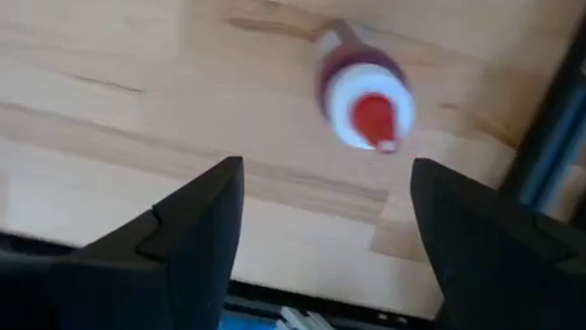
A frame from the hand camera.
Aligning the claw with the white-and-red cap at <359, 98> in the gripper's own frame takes 0.01 m right and 0.01 m up.
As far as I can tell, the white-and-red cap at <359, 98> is 0.14 m from the camera.
